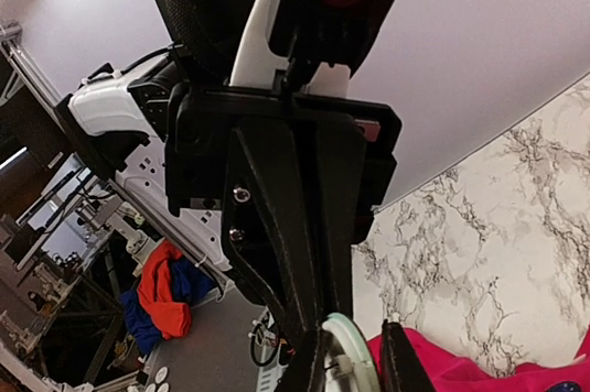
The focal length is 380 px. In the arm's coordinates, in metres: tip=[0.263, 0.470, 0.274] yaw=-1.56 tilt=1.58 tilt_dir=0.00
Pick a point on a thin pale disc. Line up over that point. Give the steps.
Thin pale disc: pixel (351, 363)
Spot straight below the gripper: (348, 343)
Error right in the picture ≈ 0.004 m
Error up in the picture ≈ -0.010 m
Picture right, in the arm's axes = (cos(yaw), sin(yaw)) = (cos(-1.56), sin(-1.56)) = (0.011, -1.000)
Picture up, in the arm's axes = (-sin(yaw), cos(yaw)) = (1.000, 0.011)
Move = error right × picture right + error up × picture up = 0.004 × (0.011, -1.000) + (-0.010) × (1.000, 0.011) = (-0.010, -0.004) m
Goal = tip + move = (0.263, 0.470) + (-0.010, -0.004) = (0.253, 0.466) m
Distance to move = √((-0.010)² + (-0.004)²) = 0.011 m
Already lined up (within 0.02 m)? 0.011 < 0.02, so yes
